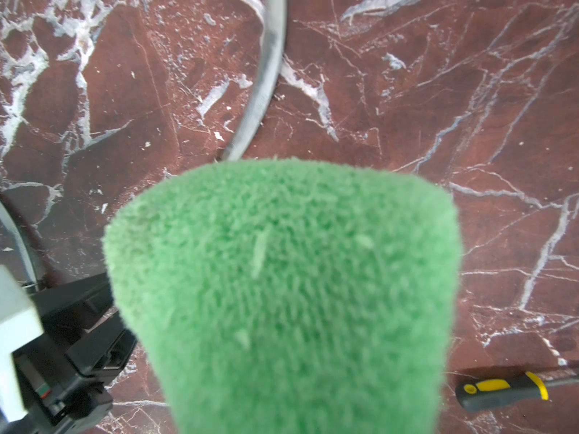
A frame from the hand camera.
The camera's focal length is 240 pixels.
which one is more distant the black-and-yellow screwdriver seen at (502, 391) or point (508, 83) the black-and-yellow screwdriver seen at (502, 391)
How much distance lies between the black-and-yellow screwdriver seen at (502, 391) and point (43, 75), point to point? ~45.5 cm
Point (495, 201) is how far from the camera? ~17.8 cm
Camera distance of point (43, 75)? ~20.8 cm
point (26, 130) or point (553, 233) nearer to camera point (553, 233)
